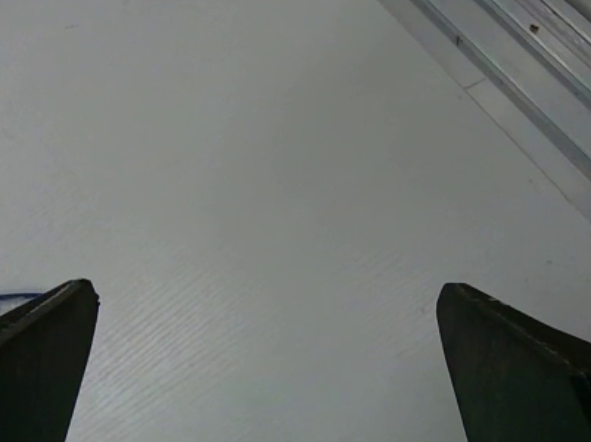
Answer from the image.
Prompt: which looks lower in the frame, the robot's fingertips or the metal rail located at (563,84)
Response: the robot's fingertips

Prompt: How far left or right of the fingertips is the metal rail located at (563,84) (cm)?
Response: right: 18.4

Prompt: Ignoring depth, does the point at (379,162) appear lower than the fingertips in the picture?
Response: no

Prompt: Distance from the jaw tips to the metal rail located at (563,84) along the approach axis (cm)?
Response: 21.4

